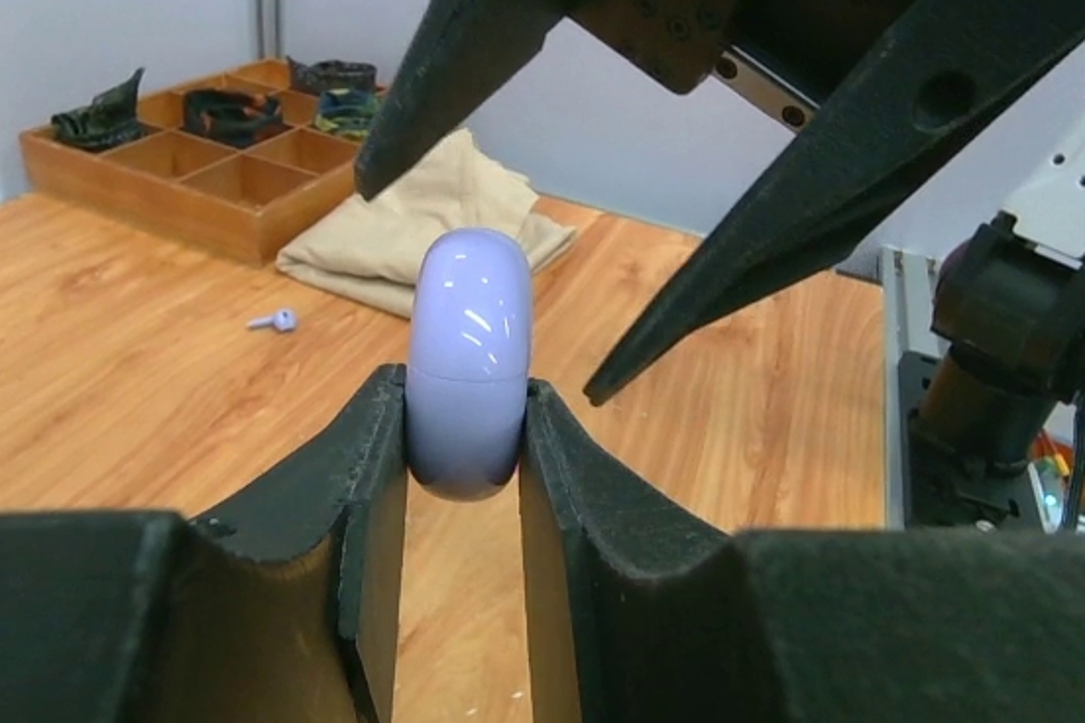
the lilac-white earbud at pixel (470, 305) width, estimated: 1.9 cm
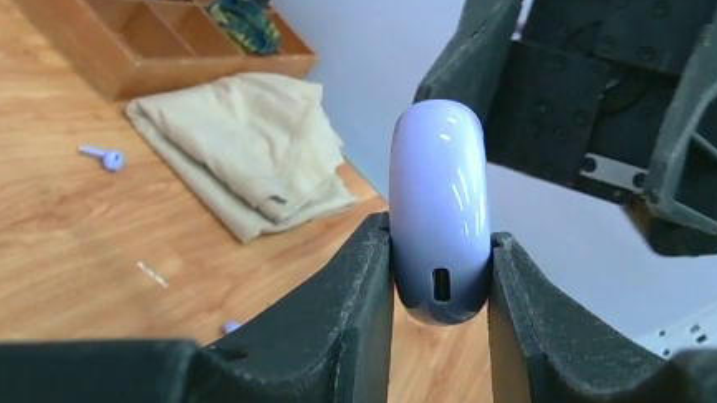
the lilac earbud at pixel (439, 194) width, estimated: 1.9 cm
